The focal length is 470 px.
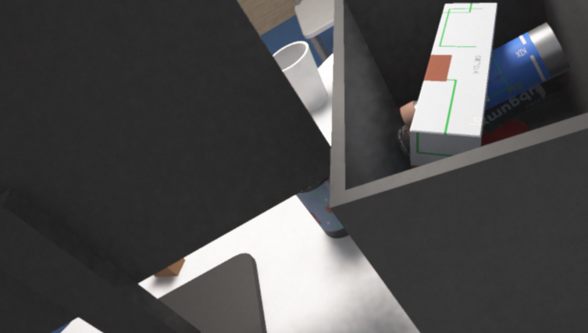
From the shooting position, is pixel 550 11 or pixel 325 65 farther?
pixel 325 65

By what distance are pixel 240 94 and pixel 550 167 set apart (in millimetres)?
242

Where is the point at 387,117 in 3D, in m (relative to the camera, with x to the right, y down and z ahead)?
(0.099, -0.052, 0.492)

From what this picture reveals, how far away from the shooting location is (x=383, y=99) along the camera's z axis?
1.646 feet

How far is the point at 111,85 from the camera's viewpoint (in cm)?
37.1

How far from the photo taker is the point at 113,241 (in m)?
0.462

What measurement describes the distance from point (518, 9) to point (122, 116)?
404mm

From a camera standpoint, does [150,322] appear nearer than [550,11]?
No

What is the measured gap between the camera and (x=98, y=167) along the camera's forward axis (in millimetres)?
411

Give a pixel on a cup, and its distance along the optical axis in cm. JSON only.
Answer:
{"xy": [302, 74], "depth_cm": 73.8}

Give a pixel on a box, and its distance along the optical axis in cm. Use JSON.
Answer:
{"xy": [454, 85], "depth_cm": 33.4}

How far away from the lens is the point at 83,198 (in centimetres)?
42.7

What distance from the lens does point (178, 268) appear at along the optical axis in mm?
672

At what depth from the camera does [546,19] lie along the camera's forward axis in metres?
0.486

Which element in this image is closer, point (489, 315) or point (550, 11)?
point (489, 315)

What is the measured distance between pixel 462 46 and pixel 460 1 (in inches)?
5.52

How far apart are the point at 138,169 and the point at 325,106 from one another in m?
0.421

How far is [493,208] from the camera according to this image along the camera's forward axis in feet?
0.884

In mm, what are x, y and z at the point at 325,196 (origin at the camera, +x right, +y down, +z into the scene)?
(35, 33, 518)
